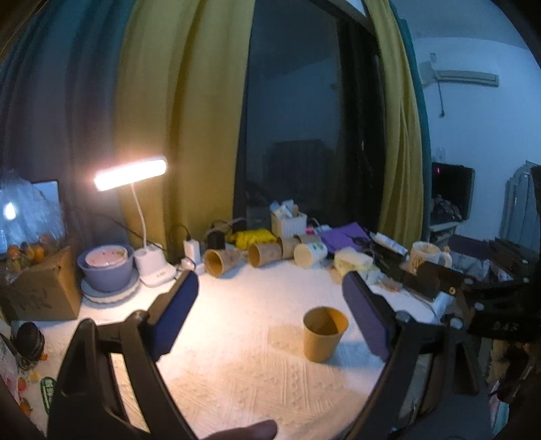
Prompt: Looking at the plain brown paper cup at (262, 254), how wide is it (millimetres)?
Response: 59 millimetres.

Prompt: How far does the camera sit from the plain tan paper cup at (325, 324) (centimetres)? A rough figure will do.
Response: 30 centimetres.

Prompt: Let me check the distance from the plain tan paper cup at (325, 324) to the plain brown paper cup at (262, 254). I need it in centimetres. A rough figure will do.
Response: 30 centimetres.

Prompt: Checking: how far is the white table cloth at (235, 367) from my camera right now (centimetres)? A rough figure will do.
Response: 26 centimetres.

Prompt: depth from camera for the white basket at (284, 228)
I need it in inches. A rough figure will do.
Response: 26 inches.

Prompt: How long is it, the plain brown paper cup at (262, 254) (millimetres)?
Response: 99 millimetres.

